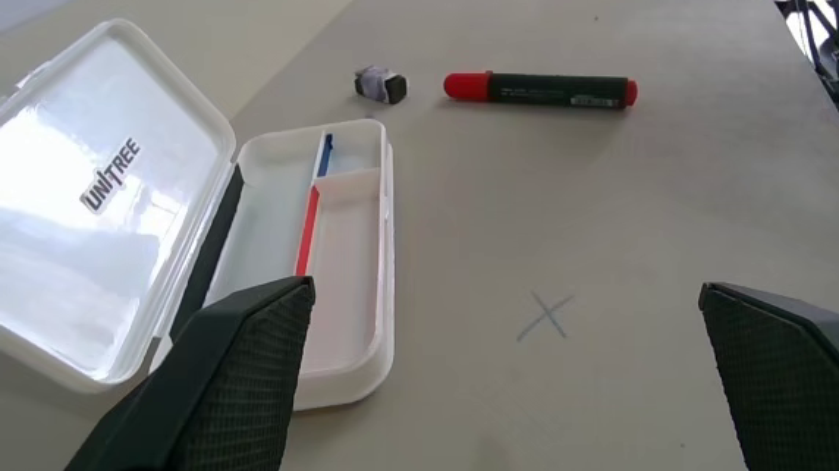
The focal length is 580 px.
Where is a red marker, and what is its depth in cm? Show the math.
Pixel: (565, 91)
Edges: (444, 84), (636, 94)
Apparent span = √((636 − 444)² + (94 − 84)²) = 192 px
Physical span ≈ 12.8 cm
Distance from the camera = focal length × physical span ÷ apparent span = 580 × 12.8 ÷ 192 = 38.7 cm
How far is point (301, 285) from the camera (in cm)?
10.1
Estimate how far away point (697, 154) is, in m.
0.324
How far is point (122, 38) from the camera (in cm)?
26.4
